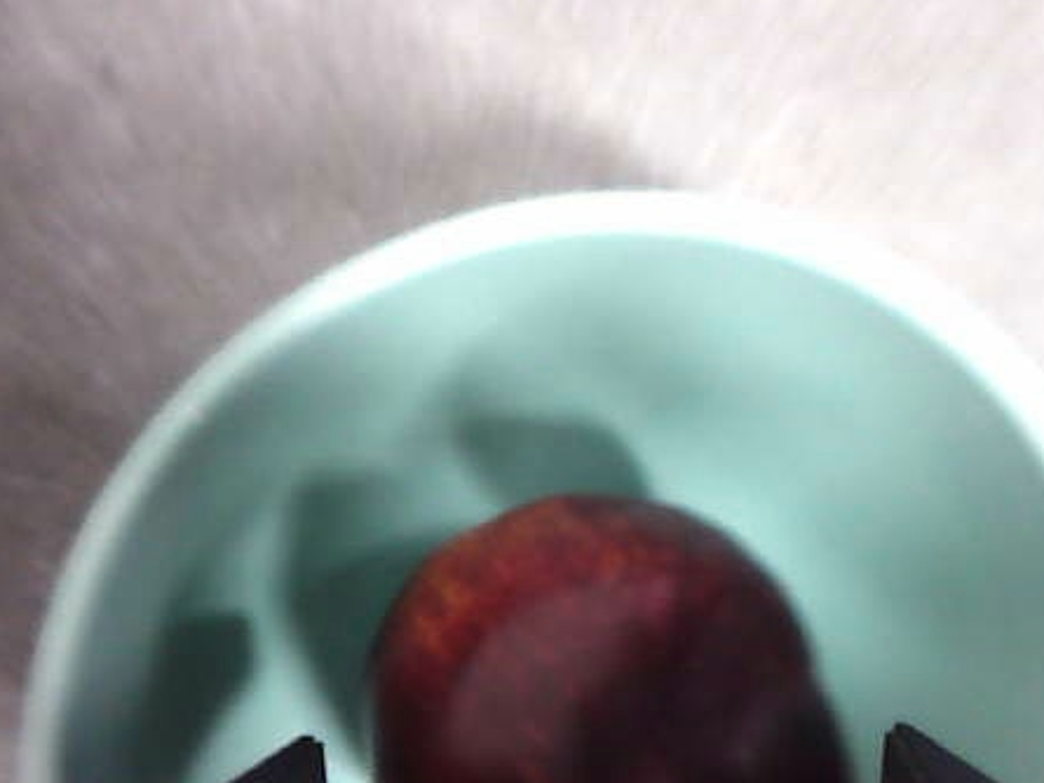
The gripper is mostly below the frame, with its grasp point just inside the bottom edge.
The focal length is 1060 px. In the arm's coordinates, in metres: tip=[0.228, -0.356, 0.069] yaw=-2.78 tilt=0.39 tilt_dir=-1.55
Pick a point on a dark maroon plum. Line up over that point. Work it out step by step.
Dark maroon plum: pixel (604, 751)
Going straight down, the gripper lands at: (617, 761)
Offset right in the image ≈ -0.003 m
Offset up in the image ≈ 0.004 m
Image right, in the arm's axes = (cos(yaw), sin(yaw)) = (cos(-2.78), sin(-2.78)) = (-0.935, -0.354)
Image up, in the arm's axes = (-sin(yaw), cos(yaw)) = (0.354, -0.935)
Move = offset right × image right + offset up × image up = -0.003 × (-0.935, -0.354) + 0.004 × (0.354, -0.935) = (0.004, -0.003) m
Target = tip + move = (0.228, -0.356) + (0.004, -0.003) = (0.232, -0.359) m
Distance to move = √(0.004² + (-0.003)²) = 0.005 m
Lined up before moving (within 0.02 m)? 0.005 < 0.02, so yes
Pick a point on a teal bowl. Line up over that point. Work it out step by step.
Teal bowl: pixel (909, 446)
Going straight down, the gripper lands at: (617, 761)
Offset right in the image ≈ 0.039 m
Offset up in the image ≈ 0.038 m
Image right, in the arm's axes = (cos(yaw), sin(yaw)) = (cos(-2.78), sin(-2.78)) = (-0.935, -0.354)
Image up, in the arm's axes = (-sin(yaw), cos(yaw)) = (0.354, -0.935)
Move = offset right × image right + offset up × image up = 0.039 × (-0.935, -0.354) + 0.038 × (0.354, -0.935) = (-0.023, -0.049) m
Target = tip + move = (0.228, -0.356) + (-0.023, -0.049) = (0.205, -0.405) m
Distance to move = √((-0.023)² + (-0.049)²) = 0.054 m
Lined up before moving (within 0.02 m)? 0.054 ≥ 0.02, so no
